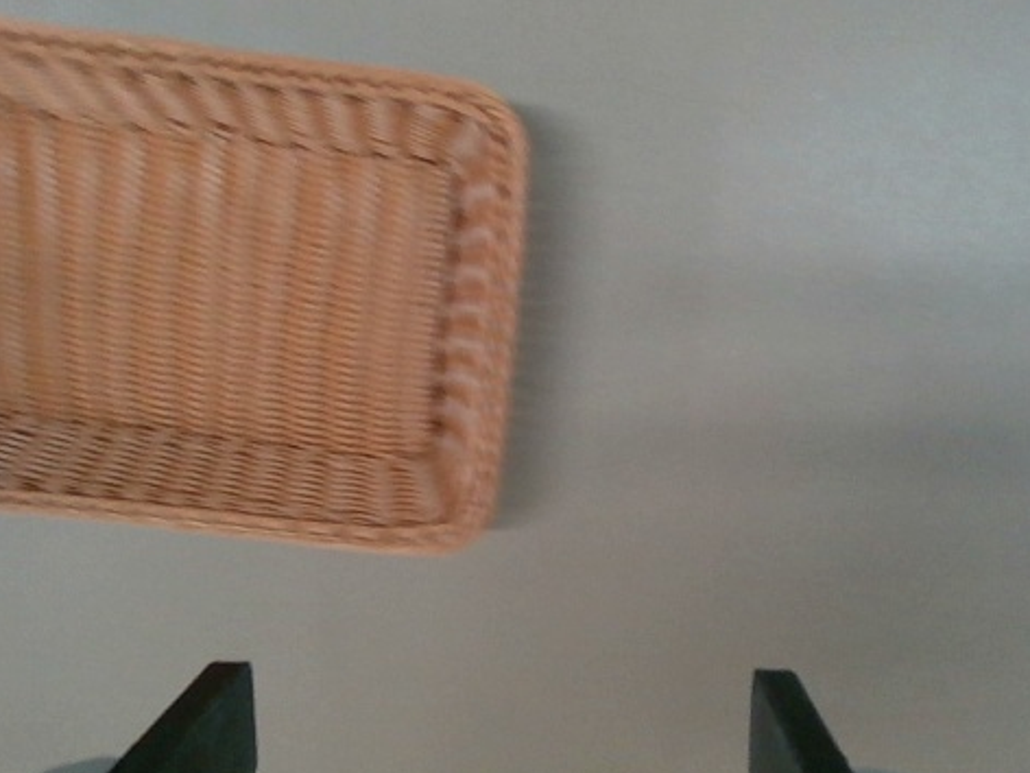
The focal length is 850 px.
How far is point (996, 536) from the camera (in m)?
0.53
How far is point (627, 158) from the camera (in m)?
0.48
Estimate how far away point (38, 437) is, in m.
0.48
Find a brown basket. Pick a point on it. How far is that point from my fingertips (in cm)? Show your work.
Where the fingertips would meet: pixel (503, 713), depth ≈ 16.4 cm
Brown basket: pixel (173, 284), depth ≈ 47.8 cm
Ahead = object depth − fingertip depth = 47.8 − 16.4 = 31.4 cm
Right of the fingertips ≈ -20.7 cm
Down from the fingertips ≈ -12.4 cm
Straight-line distance = √(ahead² + right² + down²) = √(31.4² + (-20.7)² + (-12.4)²) = 39.6 cm
